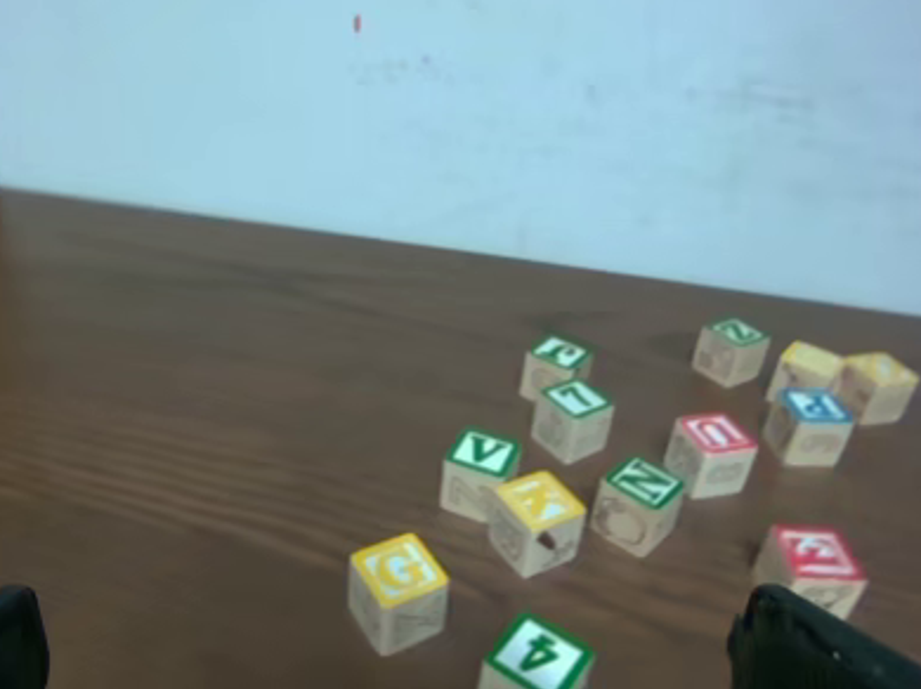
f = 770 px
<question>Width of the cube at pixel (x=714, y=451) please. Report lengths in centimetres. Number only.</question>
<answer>4.0</answer>
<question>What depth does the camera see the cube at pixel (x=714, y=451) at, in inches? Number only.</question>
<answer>14.7</answer>
